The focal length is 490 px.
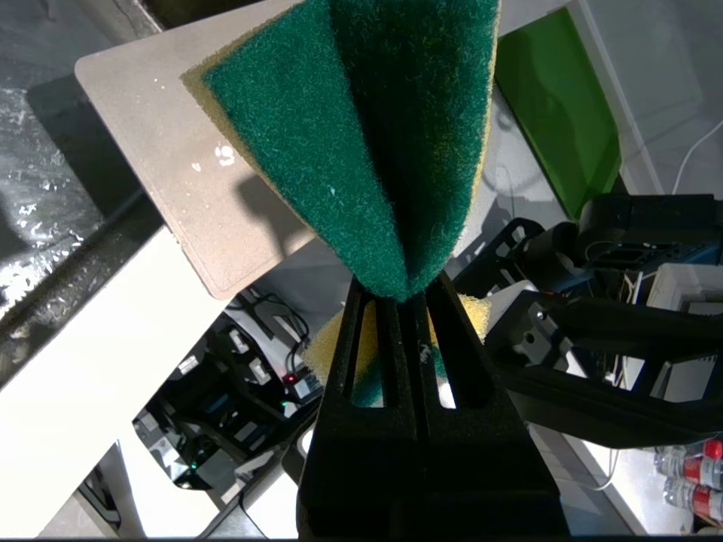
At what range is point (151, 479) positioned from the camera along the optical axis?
40.30 inches

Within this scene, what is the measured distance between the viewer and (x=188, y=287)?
0.473 m

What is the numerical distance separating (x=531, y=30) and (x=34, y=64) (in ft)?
2.492

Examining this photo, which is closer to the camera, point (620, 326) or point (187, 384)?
point (620, 326)

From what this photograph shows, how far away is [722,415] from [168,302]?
0.423 meters

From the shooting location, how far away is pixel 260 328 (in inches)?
47.61

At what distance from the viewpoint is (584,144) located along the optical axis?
960 millimetres

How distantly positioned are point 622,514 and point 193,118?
1139 mm

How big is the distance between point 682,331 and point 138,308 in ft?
1.401

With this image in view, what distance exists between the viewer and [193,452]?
1.101m

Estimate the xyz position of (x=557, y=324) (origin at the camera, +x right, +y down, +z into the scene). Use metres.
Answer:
(0.146, 0.040, 0.368)

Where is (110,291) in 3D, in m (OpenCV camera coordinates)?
(-0.221, 0.018, 0.428)

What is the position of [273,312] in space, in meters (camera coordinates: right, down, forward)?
(-0.225, 0.104, 1.234)

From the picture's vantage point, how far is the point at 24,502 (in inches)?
14.93

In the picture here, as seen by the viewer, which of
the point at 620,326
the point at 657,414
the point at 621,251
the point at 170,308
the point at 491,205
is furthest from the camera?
the point at 491,205

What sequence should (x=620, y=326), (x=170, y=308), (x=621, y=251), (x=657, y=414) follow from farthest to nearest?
1. (x=621, y=251)
2. (x=170, y=308)
3. (x=620, y=326)
4. (x=657, y=414)

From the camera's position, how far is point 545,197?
0.879 m

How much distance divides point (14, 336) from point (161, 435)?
0.591 m

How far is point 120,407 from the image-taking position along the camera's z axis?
0.429m

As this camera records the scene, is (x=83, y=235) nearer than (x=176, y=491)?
Yes

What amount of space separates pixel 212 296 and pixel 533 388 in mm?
317

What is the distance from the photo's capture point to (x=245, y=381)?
4.038 feet

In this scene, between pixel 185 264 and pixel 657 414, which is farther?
pixel 185 264
